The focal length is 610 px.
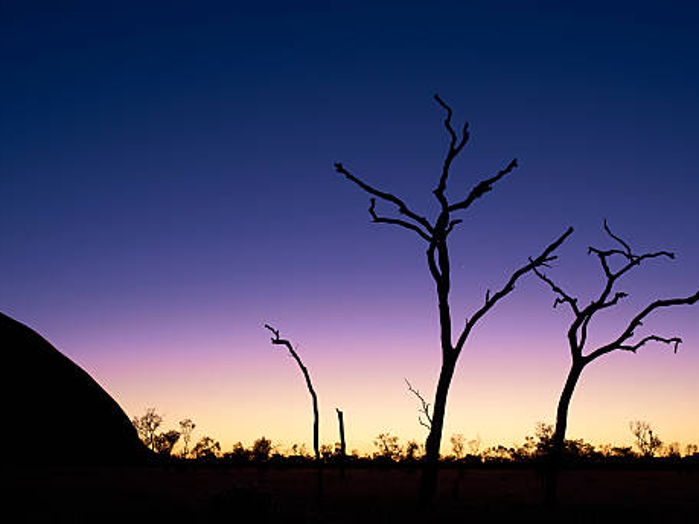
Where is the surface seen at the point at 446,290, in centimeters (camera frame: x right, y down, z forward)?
(294, 85, 1827)

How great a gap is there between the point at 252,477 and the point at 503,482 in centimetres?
2067

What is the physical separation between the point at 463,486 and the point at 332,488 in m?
10.6

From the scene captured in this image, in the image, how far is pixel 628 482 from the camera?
159 ft

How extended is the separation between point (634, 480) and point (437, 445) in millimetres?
42043

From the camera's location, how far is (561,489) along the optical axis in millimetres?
36611

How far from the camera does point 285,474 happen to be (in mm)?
58203

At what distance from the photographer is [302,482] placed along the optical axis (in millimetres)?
42569

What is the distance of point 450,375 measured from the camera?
1800 centimetres

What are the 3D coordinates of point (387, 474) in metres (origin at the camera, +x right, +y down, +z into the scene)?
(3.70, 20.54, 58.81)

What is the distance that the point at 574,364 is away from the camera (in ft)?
68.0

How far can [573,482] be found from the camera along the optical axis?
4668 centimetres

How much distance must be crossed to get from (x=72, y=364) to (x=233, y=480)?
59.4ft

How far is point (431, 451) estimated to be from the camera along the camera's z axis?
698 inches

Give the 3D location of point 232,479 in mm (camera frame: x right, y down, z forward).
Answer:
(-8046, 14937, 42232)

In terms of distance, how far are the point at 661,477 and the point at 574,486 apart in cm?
2377

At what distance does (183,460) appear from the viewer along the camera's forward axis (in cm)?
6898
